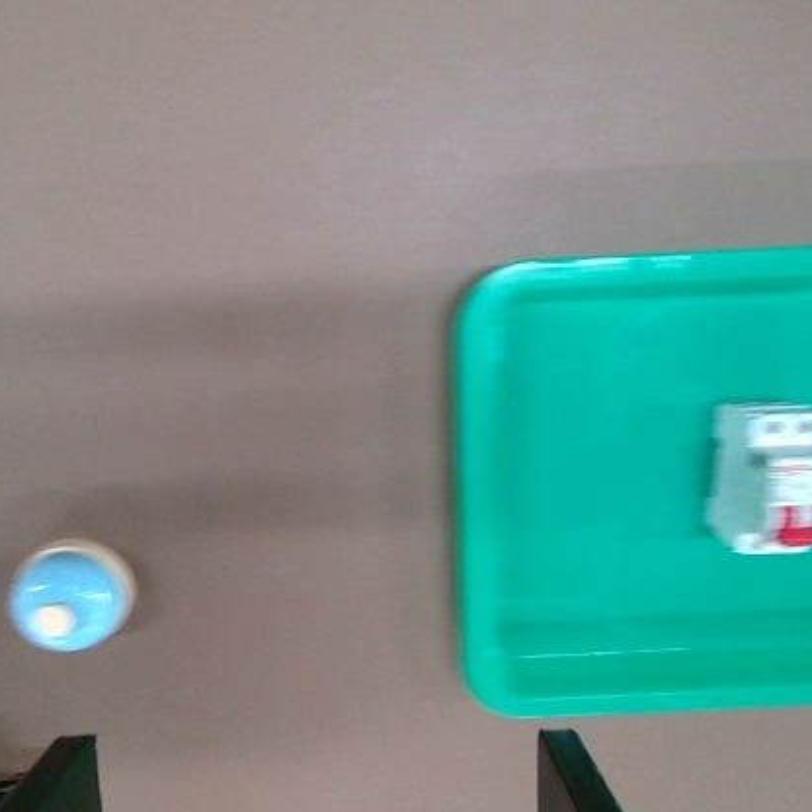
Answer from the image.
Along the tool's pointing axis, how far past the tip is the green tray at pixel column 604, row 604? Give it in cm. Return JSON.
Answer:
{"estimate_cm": 28.6}
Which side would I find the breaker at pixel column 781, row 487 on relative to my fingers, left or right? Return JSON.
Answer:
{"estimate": "right"}
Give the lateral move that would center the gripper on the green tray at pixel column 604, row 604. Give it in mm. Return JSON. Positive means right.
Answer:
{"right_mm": 156}
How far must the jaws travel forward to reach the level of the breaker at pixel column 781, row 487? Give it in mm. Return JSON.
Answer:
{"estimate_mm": 203}
